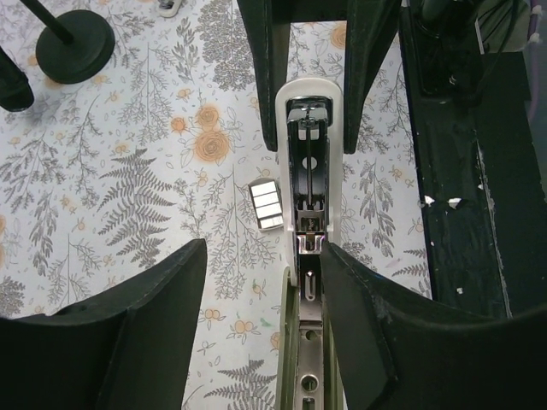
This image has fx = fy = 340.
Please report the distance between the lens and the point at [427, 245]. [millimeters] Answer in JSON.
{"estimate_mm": 350}
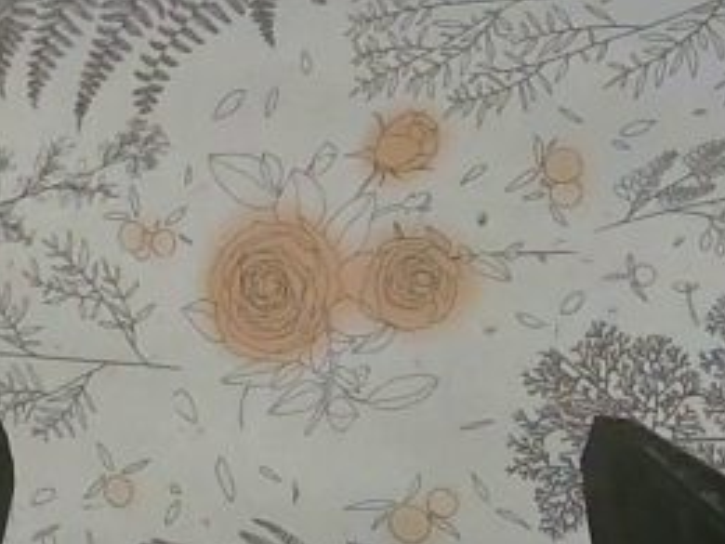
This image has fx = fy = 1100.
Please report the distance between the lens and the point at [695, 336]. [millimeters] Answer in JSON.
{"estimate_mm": 289}
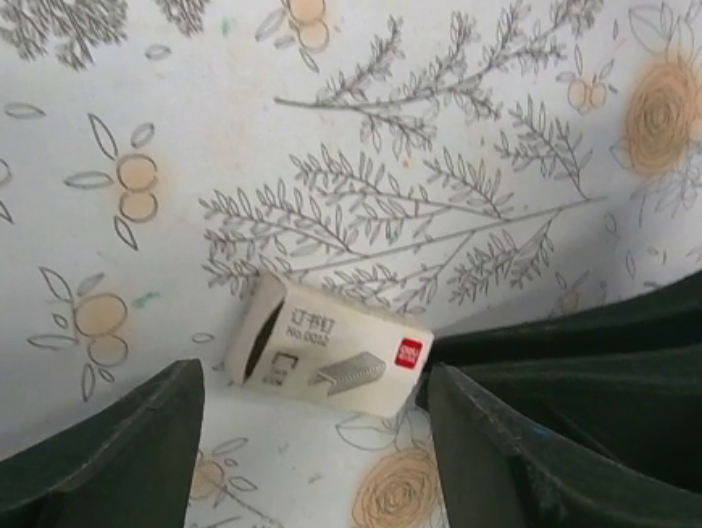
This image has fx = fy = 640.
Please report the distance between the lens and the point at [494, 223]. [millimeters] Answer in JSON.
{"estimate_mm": 216}
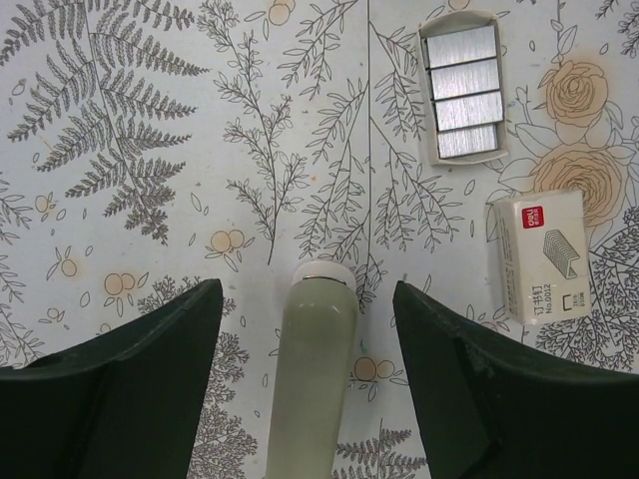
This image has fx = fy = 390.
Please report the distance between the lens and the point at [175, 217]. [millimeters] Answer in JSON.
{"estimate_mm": 187}
